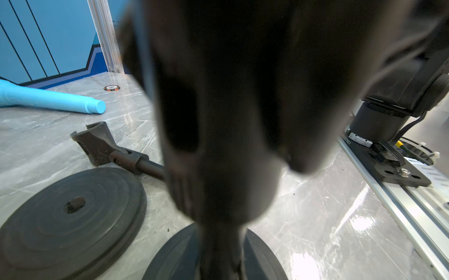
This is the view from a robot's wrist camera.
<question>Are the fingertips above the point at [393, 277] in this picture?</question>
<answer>Yes.</answer>
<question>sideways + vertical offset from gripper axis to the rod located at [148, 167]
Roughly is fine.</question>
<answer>3 in left / 1 in down.</answer>
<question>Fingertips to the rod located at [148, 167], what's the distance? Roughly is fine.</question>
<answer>Roughly 5 in.</answer>
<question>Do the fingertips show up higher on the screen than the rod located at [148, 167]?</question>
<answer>No.</answer>
